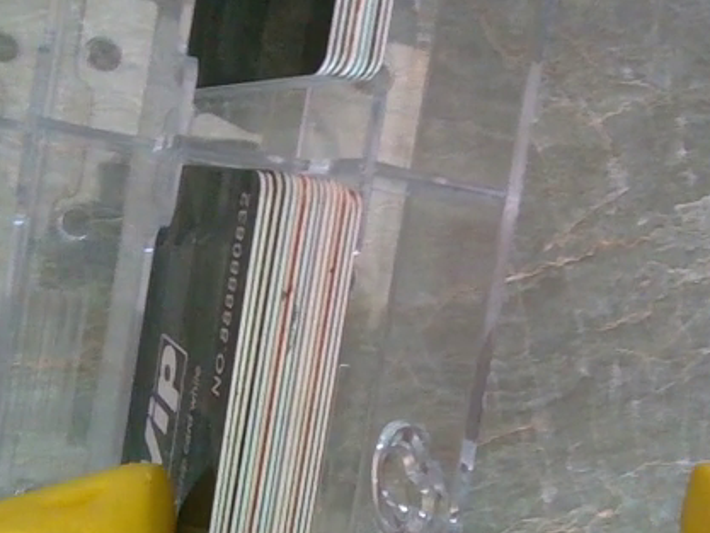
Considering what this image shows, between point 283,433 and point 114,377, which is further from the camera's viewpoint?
point 114,377

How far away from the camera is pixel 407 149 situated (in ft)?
0.623

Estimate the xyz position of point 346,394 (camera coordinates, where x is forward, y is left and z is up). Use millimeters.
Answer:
(194, 2, -37)

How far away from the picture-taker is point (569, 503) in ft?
0.706

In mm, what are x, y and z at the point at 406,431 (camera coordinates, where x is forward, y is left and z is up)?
(199, -16, -49)

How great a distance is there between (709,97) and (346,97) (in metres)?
0.126

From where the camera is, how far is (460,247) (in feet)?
0.645

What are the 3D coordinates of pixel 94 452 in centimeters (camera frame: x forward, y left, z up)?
(18.0, 6.6, -4.8)

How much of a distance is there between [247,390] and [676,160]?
183 mm

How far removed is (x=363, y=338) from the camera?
19.3cm

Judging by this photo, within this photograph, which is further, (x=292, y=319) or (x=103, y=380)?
(x=103, y=380)

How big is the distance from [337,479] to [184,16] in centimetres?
13.3

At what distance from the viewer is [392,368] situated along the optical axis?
19.6 centimetres

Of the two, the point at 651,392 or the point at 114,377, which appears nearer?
the point at 114,377

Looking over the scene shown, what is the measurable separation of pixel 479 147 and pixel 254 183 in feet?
0.410

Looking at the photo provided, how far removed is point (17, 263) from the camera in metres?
0.171

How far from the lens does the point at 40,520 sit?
7.8 cm

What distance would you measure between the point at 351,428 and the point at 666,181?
0.425 ft

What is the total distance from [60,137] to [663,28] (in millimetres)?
181

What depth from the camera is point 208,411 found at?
0.293ft

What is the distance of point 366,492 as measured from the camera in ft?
0.650

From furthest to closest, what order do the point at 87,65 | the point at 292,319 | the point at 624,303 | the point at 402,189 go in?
the point at 624,303 > the point at 402,189 > the point at 87,65 > the point at 292,319

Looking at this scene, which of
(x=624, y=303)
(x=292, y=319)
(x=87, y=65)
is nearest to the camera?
(x=292, y=319)
